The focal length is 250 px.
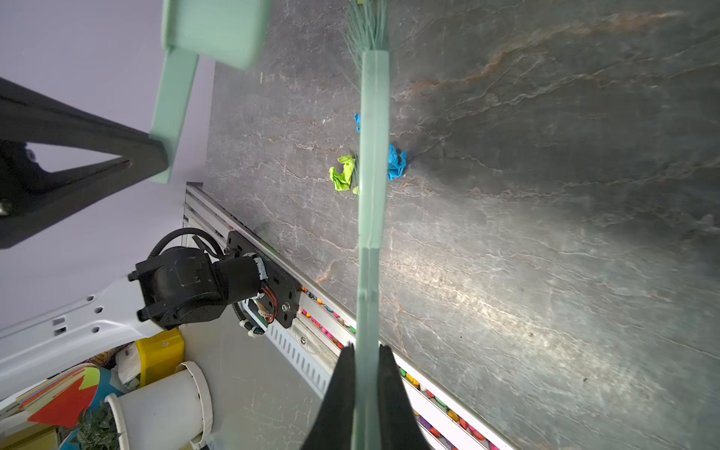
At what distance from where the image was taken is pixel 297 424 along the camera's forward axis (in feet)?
1.25

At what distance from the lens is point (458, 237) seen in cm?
22.8

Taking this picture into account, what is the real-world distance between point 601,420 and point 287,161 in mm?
397

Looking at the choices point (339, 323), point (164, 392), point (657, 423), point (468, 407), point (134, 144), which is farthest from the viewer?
point (164, 392)

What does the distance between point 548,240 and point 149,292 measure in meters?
0.41

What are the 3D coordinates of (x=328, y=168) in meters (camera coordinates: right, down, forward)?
(-0.045, -0.057, 0.319)

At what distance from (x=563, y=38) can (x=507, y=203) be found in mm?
114

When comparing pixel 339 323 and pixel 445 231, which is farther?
pixel 339 323

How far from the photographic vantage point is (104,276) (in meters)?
0.54

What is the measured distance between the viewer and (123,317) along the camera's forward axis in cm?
27.2

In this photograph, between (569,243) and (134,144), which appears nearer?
(134,144)

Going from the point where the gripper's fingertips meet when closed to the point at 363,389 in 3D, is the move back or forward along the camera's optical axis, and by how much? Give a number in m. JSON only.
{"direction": "back", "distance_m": 0.017}

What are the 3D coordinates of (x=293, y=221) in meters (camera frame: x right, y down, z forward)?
(-0.102, 0.006, 0.366)

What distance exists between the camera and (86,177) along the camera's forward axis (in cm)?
13.4

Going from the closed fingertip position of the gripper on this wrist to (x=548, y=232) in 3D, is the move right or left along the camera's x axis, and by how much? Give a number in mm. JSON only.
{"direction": "right", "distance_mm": 139}

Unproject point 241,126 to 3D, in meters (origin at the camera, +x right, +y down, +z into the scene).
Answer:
(-0.214, -0.148, 0.439)

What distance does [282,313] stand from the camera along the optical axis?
0.38 m

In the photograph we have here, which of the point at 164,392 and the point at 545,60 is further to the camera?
the point at 164,392

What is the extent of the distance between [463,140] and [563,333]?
0.16m

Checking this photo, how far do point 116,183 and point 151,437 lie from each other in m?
0.59

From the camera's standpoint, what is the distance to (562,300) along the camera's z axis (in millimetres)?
186

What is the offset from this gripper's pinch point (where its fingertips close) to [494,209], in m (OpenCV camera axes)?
(0.109, -0.056, 0.116)

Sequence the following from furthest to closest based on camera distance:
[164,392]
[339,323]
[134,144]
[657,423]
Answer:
[164,392] > [339,323] > [657,423] > [134,144]

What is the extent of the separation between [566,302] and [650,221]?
7.0cm

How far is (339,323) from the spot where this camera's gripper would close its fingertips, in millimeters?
246

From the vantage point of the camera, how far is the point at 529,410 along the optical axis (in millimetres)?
202

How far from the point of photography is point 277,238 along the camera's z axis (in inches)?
15.41
